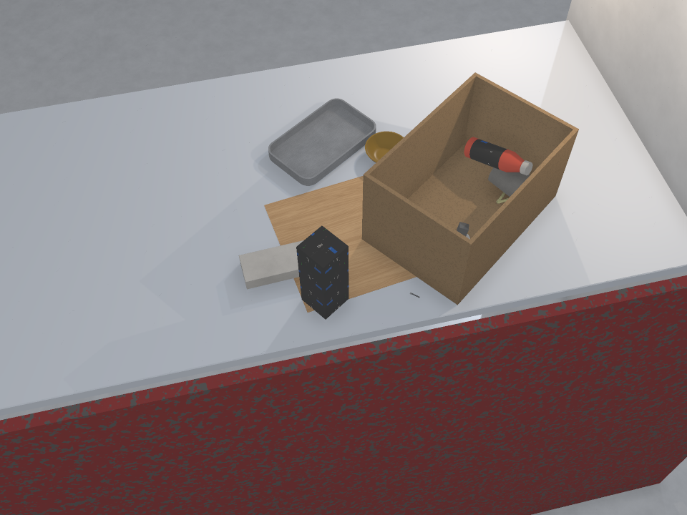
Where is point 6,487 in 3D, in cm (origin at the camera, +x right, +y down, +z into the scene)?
(-50.8, 34.7, 117.3)

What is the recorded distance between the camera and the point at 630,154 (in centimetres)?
184.7

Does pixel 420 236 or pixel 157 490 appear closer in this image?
pixel 157 490

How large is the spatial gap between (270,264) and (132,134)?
544mm

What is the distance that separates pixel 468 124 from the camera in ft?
5.92

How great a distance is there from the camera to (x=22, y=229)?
5.700 feet

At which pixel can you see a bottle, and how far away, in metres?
(496, 157), 1.701 metres

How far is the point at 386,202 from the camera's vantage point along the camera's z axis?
154.3 centimetres

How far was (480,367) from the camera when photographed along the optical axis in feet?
3.98

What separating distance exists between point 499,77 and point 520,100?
1.240 ft

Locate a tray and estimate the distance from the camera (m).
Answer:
[321, 141], 1.872 m

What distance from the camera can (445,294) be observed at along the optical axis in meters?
1.62

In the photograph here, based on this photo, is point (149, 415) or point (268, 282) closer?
point (149, 415)

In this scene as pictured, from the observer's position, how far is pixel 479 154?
1.73 metres

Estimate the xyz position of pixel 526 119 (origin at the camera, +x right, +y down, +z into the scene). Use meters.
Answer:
(0.393, -0.296, 1.668)

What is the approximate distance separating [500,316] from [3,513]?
2.792ft

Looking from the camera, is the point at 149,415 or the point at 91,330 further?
the point at 91,330

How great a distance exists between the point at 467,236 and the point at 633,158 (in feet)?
1.62

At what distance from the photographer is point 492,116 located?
68.24 inches
